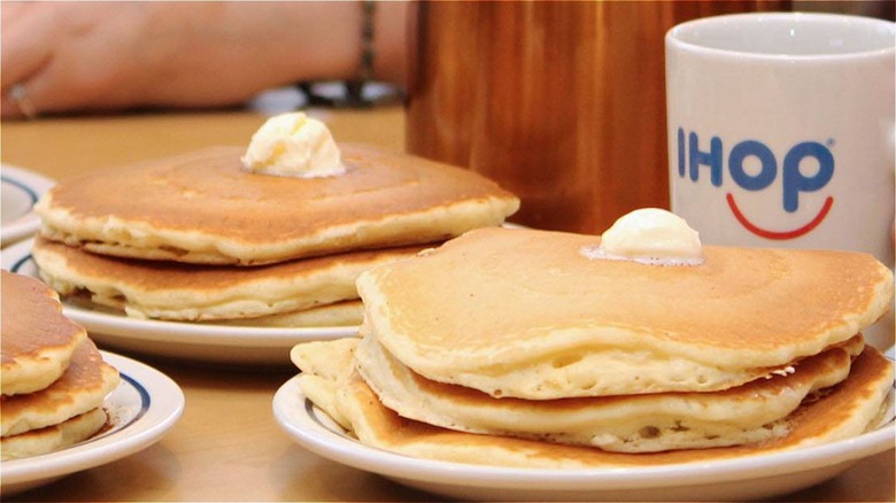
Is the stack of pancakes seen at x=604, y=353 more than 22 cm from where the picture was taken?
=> yes
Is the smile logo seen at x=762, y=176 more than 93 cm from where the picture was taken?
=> no
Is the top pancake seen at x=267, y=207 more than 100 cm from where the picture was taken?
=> no
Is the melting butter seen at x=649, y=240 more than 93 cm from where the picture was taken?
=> no
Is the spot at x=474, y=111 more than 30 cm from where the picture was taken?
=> yes
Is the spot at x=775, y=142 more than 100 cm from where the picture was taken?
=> no
